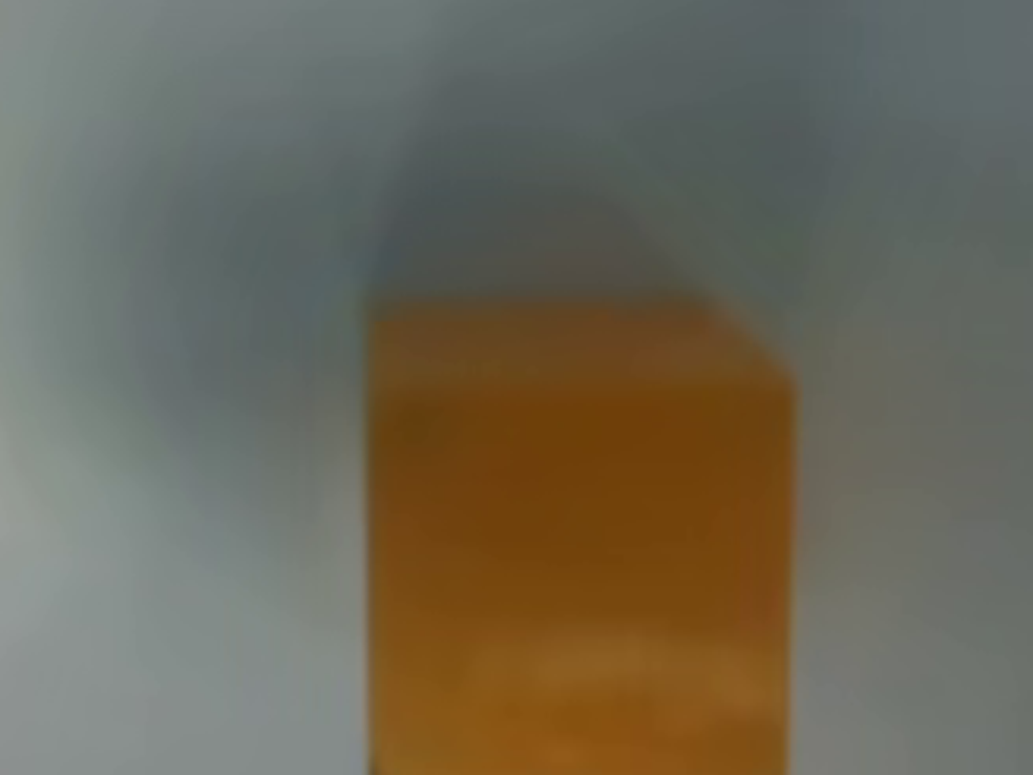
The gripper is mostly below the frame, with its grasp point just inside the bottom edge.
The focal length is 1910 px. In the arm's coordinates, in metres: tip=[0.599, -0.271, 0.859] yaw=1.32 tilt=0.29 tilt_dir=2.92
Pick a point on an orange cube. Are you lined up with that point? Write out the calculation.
Orange cube: at (581, 543)
Where the gripper would land: (416, 518)
Gap right in the picture ≈ 0.016 m
Gap up in the picture ≈ -0.002 m
Picture right, in the arm's axes = (cos(yaw), sin(yaw)) = (cos(1.32), sin(1.32)) = (0.248, 0.969)
Picture up, in the arm's axes = (-sin(yaw), cos(yaw)) = (-0.969, 0.248)
Move = gap right * picture right + gap up * picture up = 0.016 * (0.248, 0.969) + (-0.002) * (-0.969, 0.248) = (0.006, 0.015) m
Target = tip + move = (0.599, -0.271) + (0.006, 0.015) = (0.605, -0.256) m
Distance to move = sqrt(0.006^2 + 0.015^2) = 0.016 m
Lined up (within 0.02 m)? 0.016 < 0.02, so yes
